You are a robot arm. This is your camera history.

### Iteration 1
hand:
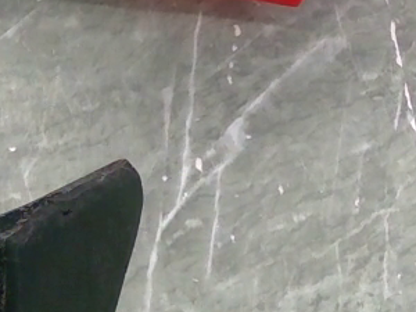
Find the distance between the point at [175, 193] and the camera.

0.344 m.


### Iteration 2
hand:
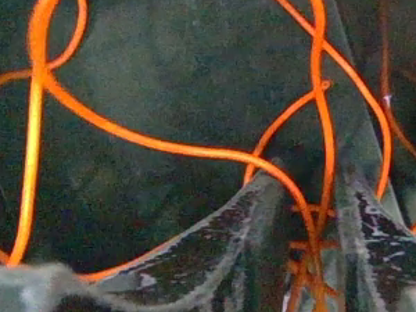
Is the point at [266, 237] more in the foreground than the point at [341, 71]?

Yep.

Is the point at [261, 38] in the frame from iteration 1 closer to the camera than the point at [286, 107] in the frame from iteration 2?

Nope.

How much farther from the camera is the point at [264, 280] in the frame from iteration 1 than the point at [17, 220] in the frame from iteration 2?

0.178 m.

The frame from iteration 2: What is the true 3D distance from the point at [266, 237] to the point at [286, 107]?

0.067 m.

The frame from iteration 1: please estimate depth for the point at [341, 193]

0.353 m.

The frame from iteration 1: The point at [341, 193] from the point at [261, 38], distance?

0.105 m.

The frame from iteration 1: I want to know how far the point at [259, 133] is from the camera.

0.352 m.

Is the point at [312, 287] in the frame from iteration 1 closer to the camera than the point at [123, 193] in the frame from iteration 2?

Nope.

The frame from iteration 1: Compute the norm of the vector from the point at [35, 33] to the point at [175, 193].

0.115 m.

